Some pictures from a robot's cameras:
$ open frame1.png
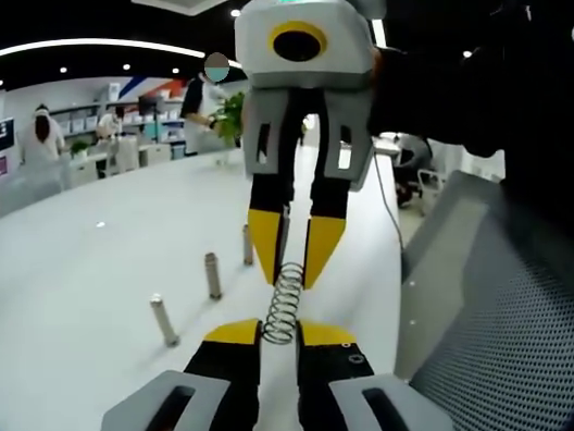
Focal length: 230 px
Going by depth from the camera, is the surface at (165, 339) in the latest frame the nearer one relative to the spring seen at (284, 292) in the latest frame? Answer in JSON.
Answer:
{"result": false}
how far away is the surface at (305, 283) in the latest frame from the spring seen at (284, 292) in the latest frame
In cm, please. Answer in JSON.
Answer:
{"result_cm": 1.4}
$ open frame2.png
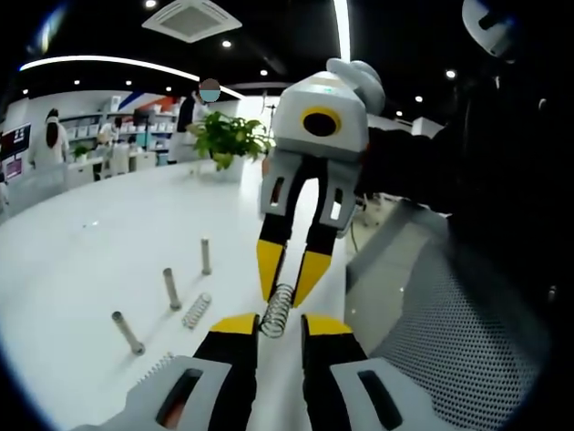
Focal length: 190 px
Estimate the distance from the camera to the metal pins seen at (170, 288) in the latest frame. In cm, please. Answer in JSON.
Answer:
{"result_cm": 17.6}
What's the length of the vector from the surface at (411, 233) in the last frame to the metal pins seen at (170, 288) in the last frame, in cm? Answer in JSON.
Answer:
{"result_cm": 33.0}
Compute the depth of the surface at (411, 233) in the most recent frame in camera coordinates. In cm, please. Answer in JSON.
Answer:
{"result_cm": 24.7}
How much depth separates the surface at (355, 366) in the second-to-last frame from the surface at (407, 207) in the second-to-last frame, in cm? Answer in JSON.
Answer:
{"result_cm": 309.3}
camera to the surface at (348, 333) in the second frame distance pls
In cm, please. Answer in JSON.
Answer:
{"result_cm": 7.6}
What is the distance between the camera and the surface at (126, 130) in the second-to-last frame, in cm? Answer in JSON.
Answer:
{"result_cm": 306.5}
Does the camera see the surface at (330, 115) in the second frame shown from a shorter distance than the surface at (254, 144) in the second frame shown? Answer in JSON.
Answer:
{"result": true}
